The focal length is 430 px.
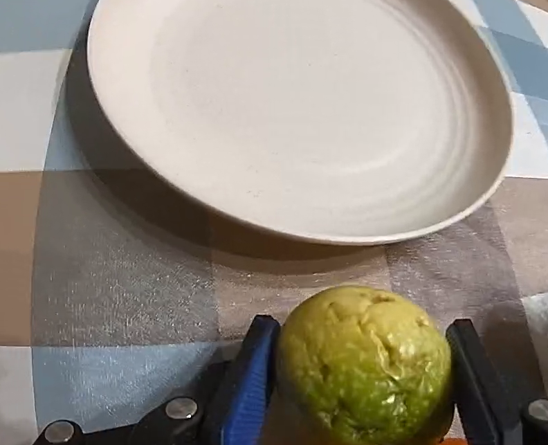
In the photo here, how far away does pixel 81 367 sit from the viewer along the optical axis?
13.8 cm

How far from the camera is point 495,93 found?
0.710ft

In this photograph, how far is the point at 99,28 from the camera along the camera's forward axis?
165 millimetres

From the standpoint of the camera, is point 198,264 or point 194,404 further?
point 198,264

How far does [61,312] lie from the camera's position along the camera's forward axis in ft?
0.475

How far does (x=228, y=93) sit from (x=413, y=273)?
12.1cm

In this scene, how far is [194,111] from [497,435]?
172 millimetres

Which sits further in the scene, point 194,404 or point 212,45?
point 212,45

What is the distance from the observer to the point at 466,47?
0.234 metres

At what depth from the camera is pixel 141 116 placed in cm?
17.3

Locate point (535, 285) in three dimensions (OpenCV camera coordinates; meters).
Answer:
(0.136, 0.035, 0.193)

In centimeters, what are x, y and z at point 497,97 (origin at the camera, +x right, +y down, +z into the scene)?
(12.7, -7.4, 21.4)

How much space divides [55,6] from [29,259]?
0.153 meters

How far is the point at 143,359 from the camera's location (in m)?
0.144

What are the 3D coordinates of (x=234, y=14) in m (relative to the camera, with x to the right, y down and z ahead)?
(-0.027, -0.116, 0.220)

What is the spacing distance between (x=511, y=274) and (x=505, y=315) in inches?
0.95

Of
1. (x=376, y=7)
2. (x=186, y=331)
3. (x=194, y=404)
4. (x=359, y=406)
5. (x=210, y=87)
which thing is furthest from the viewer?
(x=376, y=7)

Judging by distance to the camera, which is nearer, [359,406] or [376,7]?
[359,406]

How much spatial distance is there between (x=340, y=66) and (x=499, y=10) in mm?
221

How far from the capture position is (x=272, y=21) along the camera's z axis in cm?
22.4

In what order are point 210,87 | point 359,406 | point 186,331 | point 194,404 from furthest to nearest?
point 210,87
point 186,331
point 359,406
point 194,404

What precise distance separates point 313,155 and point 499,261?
0.356 feet

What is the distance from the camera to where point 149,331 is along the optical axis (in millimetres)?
149
